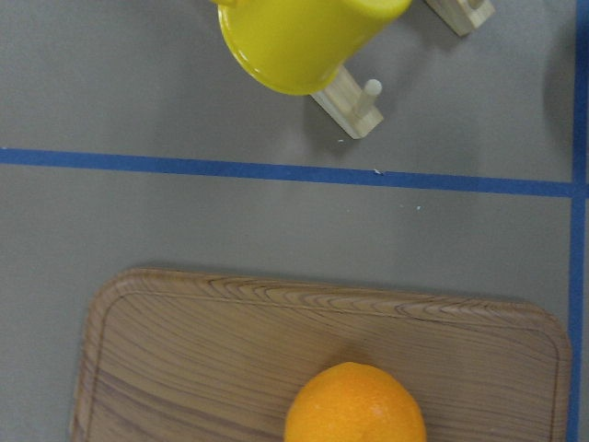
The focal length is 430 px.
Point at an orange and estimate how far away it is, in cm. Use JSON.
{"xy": [352, 402], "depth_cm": 21.5}
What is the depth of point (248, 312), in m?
0.258
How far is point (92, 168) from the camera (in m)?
0.274
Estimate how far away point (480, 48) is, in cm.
28.8
